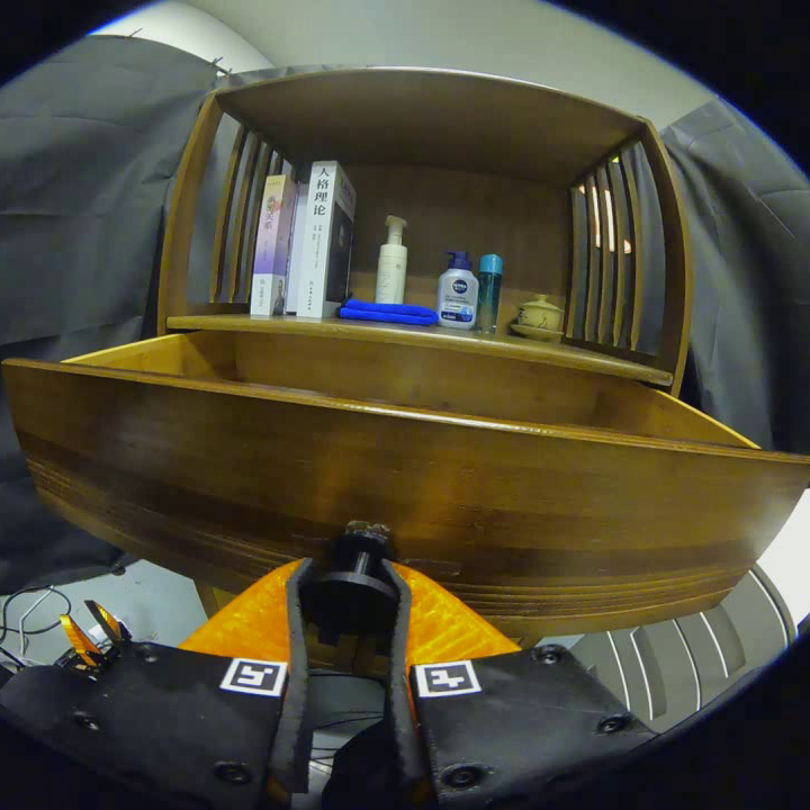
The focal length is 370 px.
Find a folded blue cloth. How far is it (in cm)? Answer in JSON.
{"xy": [388, 312], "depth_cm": 48.9}
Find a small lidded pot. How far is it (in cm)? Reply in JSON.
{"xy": [539, 316], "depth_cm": 50.7}
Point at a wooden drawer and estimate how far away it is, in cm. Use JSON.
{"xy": [405, 473], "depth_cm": 14.1}
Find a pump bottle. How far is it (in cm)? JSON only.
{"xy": [393, 261], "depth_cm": 51.8}
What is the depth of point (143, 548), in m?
0.191
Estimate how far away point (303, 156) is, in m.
0.519
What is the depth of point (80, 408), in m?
0.166
